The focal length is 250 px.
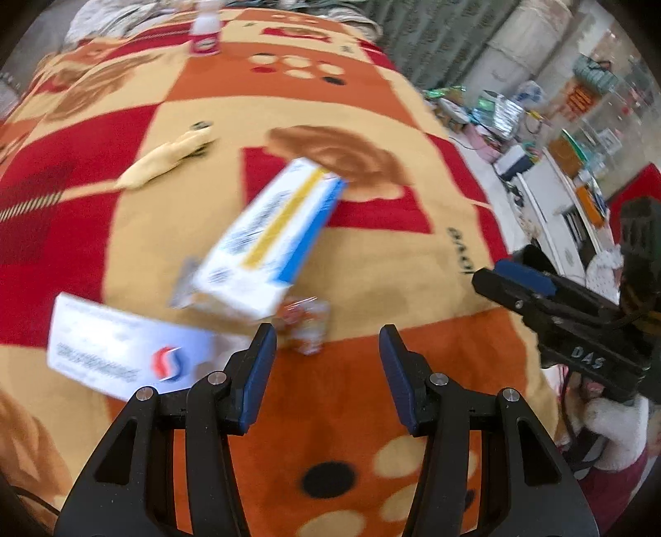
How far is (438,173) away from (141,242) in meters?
0.304

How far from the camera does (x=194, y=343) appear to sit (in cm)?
11.0

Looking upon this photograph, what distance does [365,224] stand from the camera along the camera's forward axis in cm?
19.6

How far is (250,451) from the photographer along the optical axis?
4.27 inches

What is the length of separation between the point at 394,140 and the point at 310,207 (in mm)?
185

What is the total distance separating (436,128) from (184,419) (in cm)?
44.4

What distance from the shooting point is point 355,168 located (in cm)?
22.2

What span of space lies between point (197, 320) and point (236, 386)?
7.3 cm

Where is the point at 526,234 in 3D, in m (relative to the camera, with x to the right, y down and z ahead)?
(1.321, -0.235, 1.294)

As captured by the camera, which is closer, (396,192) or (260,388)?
(260,388)

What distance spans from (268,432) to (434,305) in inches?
5.82

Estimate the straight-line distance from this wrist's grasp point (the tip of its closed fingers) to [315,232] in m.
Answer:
0.058

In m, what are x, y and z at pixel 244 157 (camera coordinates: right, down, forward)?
(-0.069, -0.094, 0.191)

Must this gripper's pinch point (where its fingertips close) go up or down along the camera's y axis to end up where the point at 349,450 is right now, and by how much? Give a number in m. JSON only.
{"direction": "down", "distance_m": 0.073}

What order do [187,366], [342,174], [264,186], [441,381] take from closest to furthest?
[441,381]
[187,366]
[264,186]
[342,174]

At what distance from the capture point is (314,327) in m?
0.138

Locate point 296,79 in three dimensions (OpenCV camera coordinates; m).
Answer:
(-0.042, -0.258, 0.273)

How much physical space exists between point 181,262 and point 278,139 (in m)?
0.142

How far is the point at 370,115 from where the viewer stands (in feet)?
0.912

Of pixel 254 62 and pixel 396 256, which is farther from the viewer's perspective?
pixel 254 62

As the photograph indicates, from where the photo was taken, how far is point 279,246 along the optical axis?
129mm

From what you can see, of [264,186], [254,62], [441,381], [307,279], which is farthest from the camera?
[254,62]

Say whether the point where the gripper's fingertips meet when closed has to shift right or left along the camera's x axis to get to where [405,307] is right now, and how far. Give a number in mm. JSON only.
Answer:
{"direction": "right", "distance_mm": 56}

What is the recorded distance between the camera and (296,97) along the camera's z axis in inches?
9.89

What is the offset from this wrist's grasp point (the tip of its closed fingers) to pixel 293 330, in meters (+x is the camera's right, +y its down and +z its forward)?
(-0.018, -0.002, 0.004)

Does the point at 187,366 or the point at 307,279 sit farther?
the point at 307,279

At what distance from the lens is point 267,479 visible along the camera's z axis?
0.338ft
